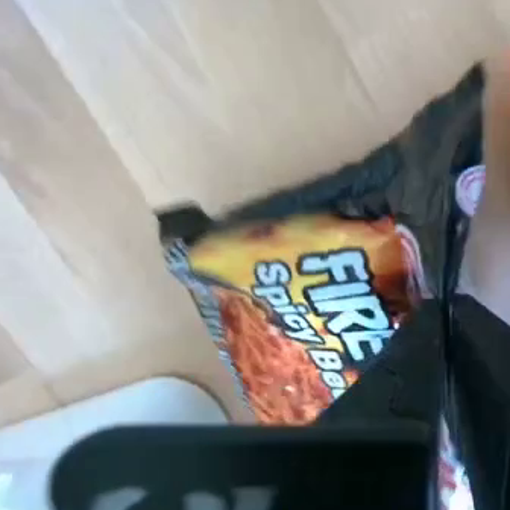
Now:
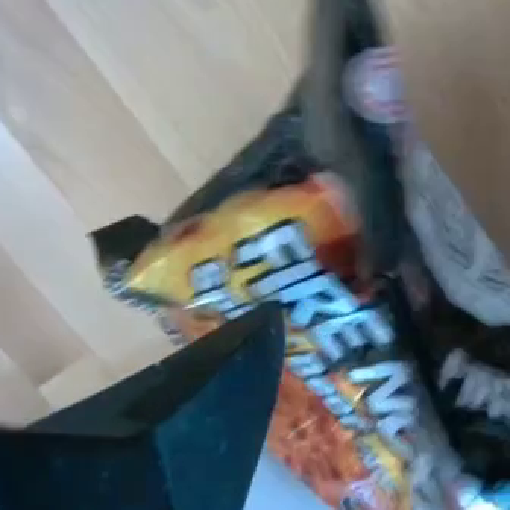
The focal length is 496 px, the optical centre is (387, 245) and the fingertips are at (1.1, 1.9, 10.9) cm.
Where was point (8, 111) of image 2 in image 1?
out of view
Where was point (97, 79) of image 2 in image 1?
[91, 127]
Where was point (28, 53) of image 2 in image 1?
[27, 99]
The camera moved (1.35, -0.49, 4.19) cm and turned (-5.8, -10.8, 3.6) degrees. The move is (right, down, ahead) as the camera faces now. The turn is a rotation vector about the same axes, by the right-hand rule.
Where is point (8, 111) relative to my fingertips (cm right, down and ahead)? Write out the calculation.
Match in image 1: out of view, so can't triangulate
Depth: about 17.0 cm
Right of the camera: about -13.2 cm
Down from the camera: about -4.6 cm
Offset = (right, down, depth) - fingertips = (-13.2, -4.6, 17.0) - (1.1, 1.9, 10.9) = (-14.3, -6.5, 6.1) cm
Between the fingers? no
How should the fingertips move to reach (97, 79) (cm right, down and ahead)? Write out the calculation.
Match in image 1: (91, 127)
Lens distortion: small
With the camera's turn undone = (91, 127) rotated by (5.8, 10.8, -3.6) degrees = (193, 101)
Parallax in x = 193 - 97 = 96 px
Pixels from centre = 193 - 387 = -194 px
Depth = (focal length * move right - pixels from centre * move ahead) / parallax = (496 * 1.35 - (-194) * 4.19) / 96 = (669.6 - (-812.86)) / 96 = 1482.46 / 96 = 15.4 cm
Right of the camera = (x - centre x) * depth / focal length = (97 - 387) * 15.4 / 496 = -9.0 cm
Down from the camera = (y - centre y) * depth / focal length = (79 - 245) * 15.4 / 496 = -5.2 cm
Offset = (right, down, depth) - fingertips = (-9.0, -5.2, 15.4) - (1.1, 1.9, 10.9) = (-10.1, -7.1, 4.5) cm
Between the fingers? no
